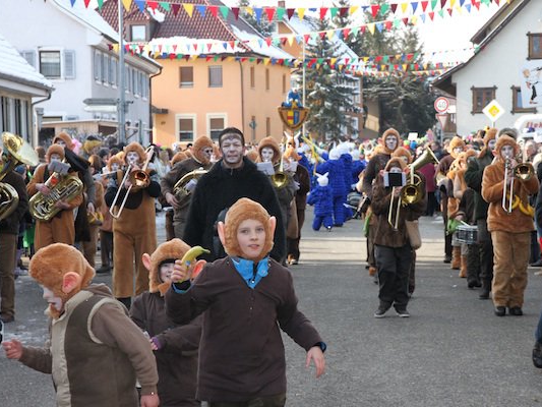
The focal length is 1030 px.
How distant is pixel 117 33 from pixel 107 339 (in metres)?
48.3

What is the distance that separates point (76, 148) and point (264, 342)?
48.1 feet

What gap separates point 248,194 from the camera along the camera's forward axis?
7.55 meters

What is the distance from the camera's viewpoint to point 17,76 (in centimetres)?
2558

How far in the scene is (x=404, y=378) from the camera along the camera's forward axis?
7762mm

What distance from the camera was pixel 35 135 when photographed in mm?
30620

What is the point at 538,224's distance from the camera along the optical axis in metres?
7.68

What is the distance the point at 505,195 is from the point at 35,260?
671 cm

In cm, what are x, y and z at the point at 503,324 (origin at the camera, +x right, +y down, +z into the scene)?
(229, 118, 1011)

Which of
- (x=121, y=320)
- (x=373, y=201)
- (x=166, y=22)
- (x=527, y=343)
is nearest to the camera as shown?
(x=121, y=320)

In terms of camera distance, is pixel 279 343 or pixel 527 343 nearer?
pixel 279 343

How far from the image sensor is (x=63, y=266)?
460 centimetres

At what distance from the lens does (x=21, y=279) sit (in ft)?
45.4

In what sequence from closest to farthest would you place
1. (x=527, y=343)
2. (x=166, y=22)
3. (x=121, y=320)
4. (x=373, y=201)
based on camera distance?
1. (x=121, y=320)
2. (x=527, y=343)
3. (x=373, y=201)
4. (x=166, y=22)

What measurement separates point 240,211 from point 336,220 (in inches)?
746

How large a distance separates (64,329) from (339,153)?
19.1 metres

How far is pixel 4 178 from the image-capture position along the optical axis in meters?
10.5

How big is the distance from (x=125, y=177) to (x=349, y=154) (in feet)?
45.1

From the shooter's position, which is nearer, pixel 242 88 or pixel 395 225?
pixel 395 225

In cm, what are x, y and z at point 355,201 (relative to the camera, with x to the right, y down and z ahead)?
(220, -4, 2680)

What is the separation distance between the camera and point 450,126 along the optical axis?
62.3m

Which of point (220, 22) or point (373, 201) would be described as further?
point (220, 22)

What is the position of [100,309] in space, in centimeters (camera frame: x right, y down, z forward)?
(-76, 47, 458)
